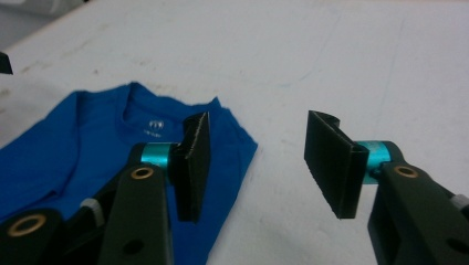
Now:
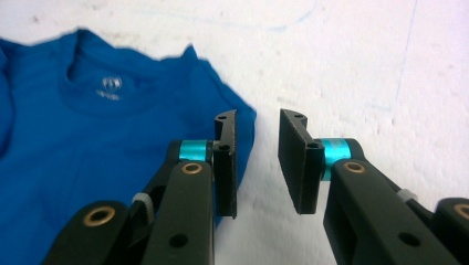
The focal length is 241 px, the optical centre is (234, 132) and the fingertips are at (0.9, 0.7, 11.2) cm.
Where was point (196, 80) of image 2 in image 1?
[219, 123]
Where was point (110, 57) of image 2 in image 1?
[153, 104]
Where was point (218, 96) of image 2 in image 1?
[235, 136]
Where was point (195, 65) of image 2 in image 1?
[219, 113]
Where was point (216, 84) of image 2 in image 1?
[234, 127]
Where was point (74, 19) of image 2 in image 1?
[126, 72]
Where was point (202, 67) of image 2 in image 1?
[225, 114]
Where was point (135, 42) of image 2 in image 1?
[173, 92]
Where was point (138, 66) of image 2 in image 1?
[175, 111]
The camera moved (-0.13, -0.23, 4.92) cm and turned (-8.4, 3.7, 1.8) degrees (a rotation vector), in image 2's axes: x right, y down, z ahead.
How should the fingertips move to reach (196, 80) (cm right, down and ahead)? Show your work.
Match in image 1: (219, 123)
Lens distortion: small
Corrected for the turn = (219, 123) rotated by (8.4, -3.7, -1.8) degrees = (202, 88)
Shift in y = 88 - 80 = 8 px, too small to triangulate
Depth by eye ≈ 15.5 cm
Right of the camera = (x - centre x) · depth / focal length = (196 - 234) · 15.5 / 241 = -2.4 cm
Down from the camera = (y - centre y) · depth / focal length = (80 - 132) · 15.5 / 241 = -3.3 cm
From the fingertips = (right, down, depth) - fingertips = (-2.4, -3.3, 15.5) - (0.9, 0.7, 11.2) = (-3.3, -4.0, 4.3) cm
Would closing now pinch that exact spot? no
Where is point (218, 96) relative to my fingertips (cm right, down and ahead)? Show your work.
Match in image 1: (235, 136)
Lens distortion: small
Corrected for the turn = (235, 136) rotated by (8.4, -3.7, -1.8) degrees = (219, 101)
Shift in y = 101 - 96 = 5 px, too small to triangulate
Depth by eye ≈ 15.4 cm
Right of the camera = (x - centre x) · depth / focal length = (218 - 234) · 15.4 / 241 = -1.0 cm
Down from the camera = (y - centre y) · depth / focal length = (96 - 132) · 15.4 / 241 = -2.3 cm
From the fingertips = (right, down, depth) - fingertips = (-1.0, -2.3, 15.4) - (0.9, 0.7, 11.2) = (-1.9, -3.0, 4.2) cm
Would closing now pinch that exact spot? no
